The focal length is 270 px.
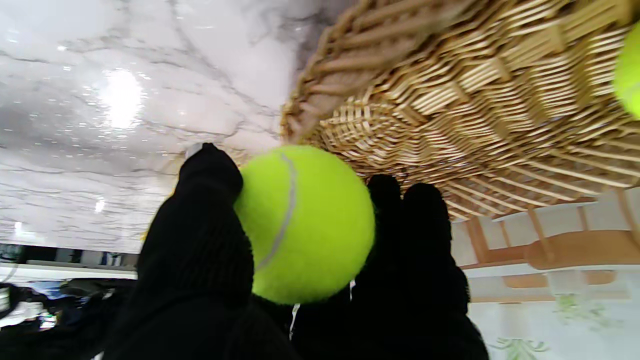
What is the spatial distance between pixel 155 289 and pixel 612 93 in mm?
281

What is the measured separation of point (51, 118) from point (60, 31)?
0.338 ft

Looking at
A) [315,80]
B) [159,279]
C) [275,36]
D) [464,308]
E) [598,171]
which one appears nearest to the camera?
[159,279]

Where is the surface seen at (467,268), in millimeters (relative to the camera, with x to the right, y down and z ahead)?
(303, 153, 537)

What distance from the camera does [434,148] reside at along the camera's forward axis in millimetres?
246

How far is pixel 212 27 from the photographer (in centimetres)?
14.7

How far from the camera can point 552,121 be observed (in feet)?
0.68

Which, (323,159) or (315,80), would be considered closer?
(323,159)

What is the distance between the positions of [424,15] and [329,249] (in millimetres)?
78

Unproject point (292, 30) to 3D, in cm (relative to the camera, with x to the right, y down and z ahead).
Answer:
(-1.2, -8.9, 15.0)

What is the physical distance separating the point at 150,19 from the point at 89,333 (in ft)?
0.80

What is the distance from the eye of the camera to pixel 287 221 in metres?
0.09

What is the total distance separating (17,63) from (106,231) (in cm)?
49.3

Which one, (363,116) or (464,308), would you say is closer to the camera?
(464,308)

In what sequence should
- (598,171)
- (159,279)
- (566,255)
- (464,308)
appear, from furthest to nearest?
(566,255) > (598,171) > (464,308) > (159,279)

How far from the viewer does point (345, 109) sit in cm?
19.7

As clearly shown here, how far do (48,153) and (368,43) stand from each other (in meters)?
0.32

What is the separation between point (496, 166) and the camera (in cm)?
24.0

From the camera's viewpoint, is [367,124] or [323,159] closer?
[323,159]

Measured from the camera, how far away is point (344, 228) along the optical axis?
0.318ft

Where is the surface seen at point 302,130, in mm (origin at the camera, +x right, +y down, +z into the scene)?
(-5, -29, 130)

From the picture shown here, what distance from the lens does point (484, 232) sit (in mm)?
543

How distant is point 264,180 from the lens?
0.10 m
